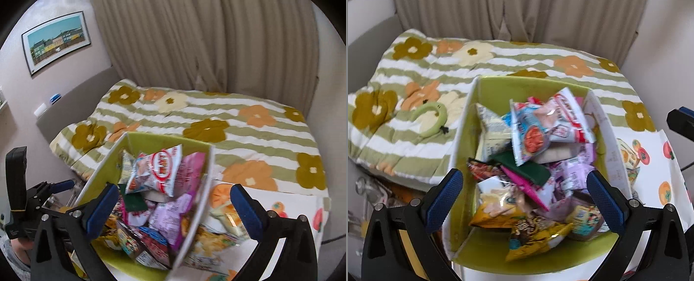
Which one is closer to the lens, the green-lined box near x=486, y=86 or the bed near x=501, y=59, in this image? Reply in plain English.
Looks like the green-lined box.
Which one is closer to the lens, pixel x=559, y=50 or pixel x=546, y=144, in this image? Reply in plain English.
Looks like pixel x=546, y=144.
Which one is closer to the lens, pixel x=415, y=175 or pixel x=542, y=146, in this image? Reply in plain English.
Looks like pixel x=542, y=146.
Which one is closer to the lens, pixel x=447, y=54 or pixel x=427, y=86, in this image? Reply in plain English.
Looks like pixel x=427, y=86.
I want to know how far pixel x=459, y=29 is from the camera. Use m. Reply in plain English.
It's roughly 0.980 meters from the lens.
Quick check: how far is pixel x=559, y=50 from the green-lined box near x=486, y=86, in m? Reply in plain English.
Around 0.945 meters, point to point.
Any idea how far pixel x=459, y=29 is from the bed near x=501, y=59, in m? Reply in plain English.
~0.618 meters
